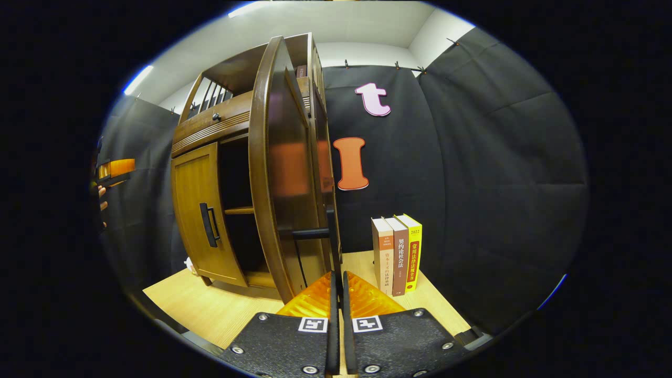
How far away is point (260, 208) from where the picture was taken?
11.8 cm

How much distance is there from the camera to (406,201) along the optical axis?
704 millimetres

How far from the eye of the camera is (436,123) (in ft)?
2.41

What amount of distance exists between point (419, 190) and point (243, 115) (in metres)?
0.74

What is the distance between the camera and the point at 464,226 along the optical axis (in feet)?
1.97

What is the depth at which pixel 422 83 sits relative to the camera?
2.481ft

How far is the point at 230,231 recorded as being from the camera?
355mm

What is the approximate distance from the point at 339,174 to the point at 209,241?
1.790 ft

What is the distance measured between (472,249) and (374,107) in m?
0.89

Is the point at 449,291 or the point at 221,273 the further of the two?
the point at 449,291

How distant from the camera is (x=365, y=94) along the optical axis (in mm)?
716

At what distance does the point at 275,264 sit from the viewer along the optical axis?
4.70 inches

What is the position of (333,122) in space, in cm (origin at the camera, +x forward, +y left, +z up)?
(70.6, 1.6, 36.2)

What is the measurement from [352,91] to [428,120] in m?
0.43

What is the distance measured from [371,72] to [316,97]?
28.98 inches

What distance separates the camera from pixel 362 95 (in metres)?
0.72

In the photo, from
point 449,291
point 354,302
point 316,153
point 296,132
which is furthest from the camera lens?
point 449,291

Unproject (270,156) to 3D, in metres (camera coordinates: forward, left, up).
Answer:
(0.120, 0.051, 0.032)

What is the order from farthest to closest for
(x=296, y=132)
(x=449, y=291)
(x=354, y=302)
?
(x=449, y=291)
(x=296, y=132)
(x=354, y=302)

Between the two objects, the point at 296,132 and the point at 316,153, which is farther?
the point at 316,153

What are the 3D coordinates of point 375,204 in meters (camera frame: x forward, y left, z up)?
(0.705, -0.162, -0.056)

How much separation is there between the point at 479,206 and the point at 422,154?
382 mm

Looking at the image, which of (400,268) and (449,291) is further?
(449,291)
